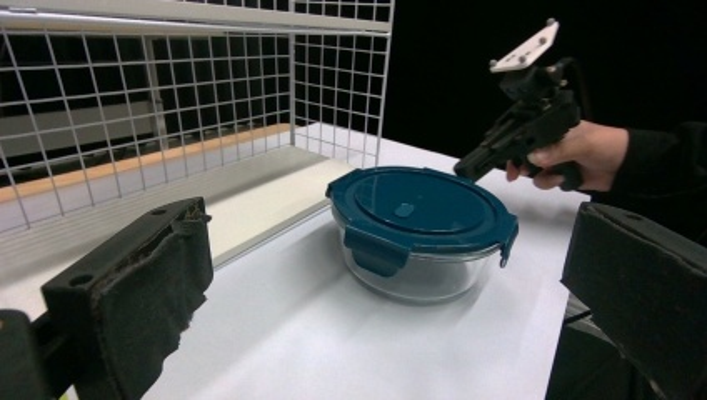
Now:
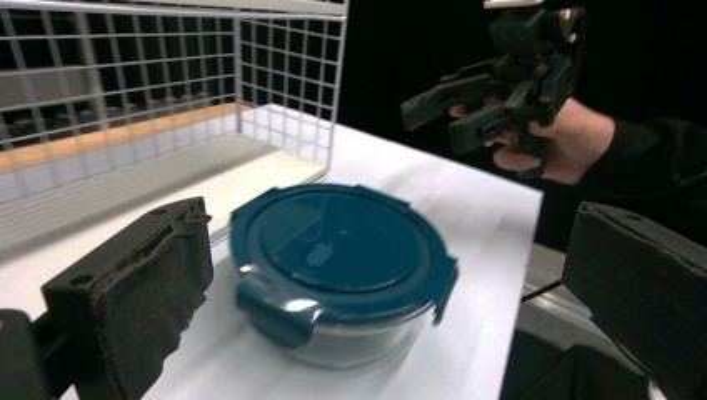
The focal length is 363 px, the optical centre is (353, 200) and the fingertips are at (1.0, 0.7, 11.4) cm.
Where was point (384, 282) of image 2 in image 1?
[458, 228]
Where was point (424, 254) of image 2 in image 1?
[488, 212]
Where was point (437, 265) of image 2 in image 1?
[500, 219]
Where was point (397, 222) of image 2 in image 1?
[464, 192]
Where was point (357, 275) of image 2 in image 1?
[436, 223]
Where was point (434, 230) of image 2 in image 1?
[496, 197]
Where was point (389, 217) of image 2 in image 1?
[456, 188]
